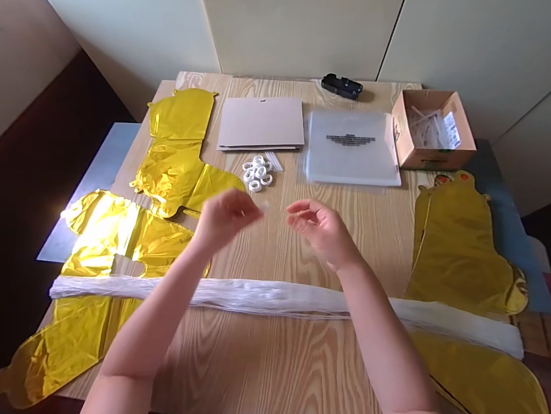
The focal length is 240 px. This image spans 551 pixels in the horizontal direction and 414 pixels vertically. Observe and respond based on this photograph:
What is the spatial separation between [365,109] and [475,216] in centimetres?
36.7

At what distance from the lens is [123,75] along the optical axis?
913 millimetres

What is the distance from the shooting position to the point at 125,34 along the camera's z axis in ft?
2.788

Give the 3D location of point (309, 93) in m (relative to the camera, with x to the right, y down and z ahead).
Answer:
(0.097, -0.326, 0.682)

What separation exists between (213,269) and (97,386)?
22.0 cm

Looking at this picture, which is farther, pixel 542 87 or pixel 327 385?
pixel 542 87

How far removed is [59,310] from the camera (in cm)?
44.2

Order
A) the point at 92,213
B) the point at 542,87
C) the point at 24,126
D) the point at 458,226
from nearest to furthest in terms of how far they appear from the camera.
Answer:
the point at 458,226
the point at 92,213
the point at 542,87
the point at 24,126

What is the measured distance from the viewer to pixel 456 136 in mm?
533

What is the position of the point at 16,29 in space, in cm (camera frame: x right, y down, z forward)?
(-81.2, -55.4, 74.4)

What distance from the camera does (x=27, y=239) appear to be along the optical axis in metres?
0.764

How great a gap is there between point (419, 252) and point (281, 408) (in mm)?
361

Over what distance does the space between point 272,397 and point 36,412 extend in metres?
0.936

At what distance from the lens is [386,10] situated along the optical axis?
1.856 ft

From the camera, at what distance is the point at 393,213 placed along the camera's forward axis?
0.502m

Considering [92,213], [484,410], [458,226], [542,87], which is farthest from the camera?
[542,87]

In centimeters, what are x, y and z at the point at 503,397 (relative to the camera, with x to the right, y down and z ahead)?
(34.2, 28.6, 35.7)

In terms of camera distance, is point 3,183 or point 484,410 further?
point 3,183

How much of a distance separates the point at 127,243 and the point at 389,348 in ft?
1.651

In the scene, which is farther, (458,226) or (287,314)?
(458,226)

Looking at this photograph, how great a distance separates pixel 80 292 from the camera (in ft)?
1.422

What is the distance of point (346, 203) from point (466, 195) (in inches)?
10.25

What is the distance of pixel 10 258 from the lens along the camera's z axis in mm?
724
